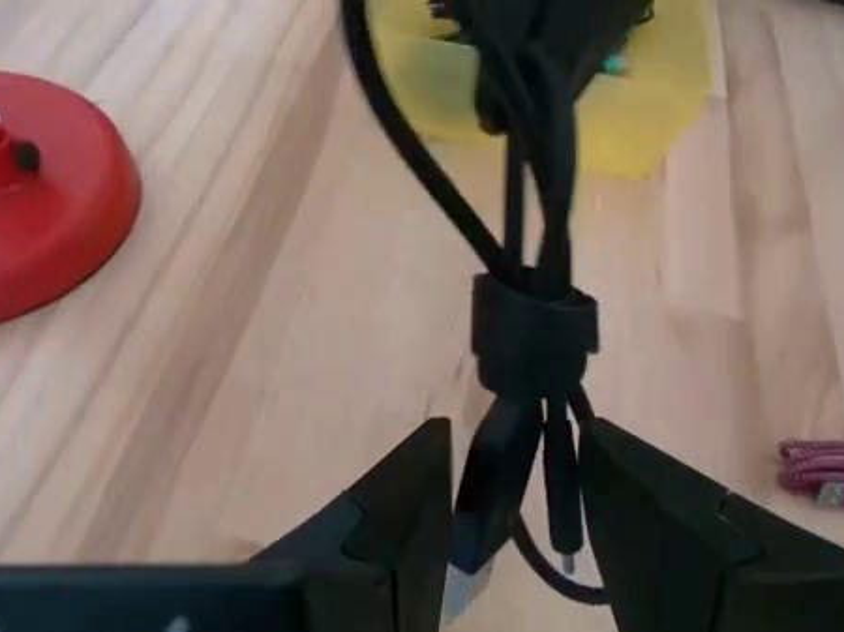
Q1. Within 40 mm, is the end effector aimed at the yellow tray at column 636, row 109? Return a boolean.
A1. False

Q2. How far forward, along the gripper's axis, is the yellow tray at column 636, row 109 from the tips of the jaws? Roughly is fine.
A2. Around 25 cm.

